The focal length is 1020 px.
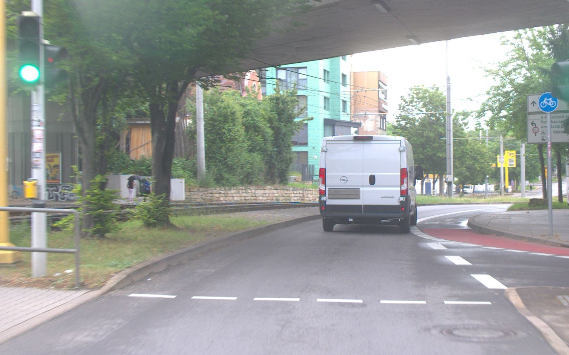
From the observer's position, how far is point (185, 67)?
17923mm

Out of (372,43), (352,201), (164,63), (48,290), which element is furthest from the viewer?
(372,43)

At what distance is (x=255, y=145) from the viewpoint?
252ft

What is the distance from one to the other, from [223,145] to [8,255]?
6185 centimetres

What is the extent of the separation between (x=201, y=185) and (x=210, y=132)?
12.7 ft

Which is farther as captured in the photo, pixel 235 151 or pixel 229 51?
pixel 235 151

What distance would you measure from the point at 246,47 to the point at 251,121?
6035 cm

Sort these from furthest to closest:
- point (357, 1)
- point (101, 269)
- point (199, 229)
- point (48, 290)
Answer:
point (357, 1)
point (199, 229)
point (101, 269)
point (48, 290)

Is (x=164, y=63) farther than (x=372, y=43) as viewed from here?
No

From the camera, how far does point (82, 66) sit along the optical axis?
14225mm

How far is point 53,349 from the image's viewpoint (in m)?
8.24

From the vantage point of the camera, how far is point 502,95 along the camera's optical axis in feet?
154

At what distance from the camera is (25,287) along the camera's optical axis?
1162 cm

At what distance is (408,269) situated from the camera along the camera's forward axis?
593 inches

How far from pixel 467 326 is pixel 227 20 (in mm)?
7938

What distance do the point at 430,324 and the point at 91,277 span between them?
4.26 meters

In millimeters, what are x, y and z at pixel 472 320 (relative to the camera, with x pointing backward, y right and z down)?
(-10113, 1894, 1452)

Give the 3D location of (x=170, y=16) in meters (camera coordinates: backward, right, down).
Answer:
(-16.48, -1.81, -2.54)

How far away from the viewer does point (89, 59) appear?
1447cm

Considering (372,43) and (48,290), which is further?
(372,43)

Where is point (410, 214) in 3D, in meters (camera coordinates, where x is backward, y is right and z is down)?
(-22.05, 2.77, 0.88)

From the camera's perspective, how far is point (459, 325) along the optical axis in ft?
31.8

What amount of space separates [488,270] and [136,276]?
521 cm
